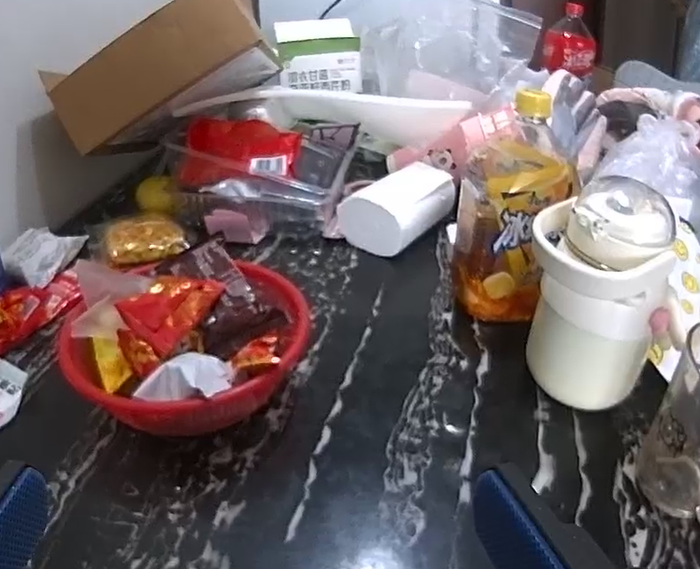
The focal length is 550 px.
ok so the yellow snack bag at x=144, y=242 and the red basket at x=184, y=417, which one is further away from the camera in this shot The yellow snack bag lies farther out.
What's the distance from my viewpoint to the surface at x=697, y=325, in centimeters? 29.6 cm, roughly.
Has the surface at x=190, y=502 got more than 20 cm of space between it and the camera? Yes
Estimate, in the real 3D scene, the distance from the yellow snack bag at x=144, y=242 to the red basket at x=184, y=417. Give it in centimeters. It comes to 28.3 cm.
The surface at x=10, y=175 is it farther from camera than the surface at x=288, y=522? Yes
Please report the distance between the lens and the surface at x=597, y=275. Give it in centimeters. I'd estimate 30.8 cm.
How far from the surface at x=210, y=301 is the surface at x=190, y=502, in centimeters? Straight line: 14.1 cm.
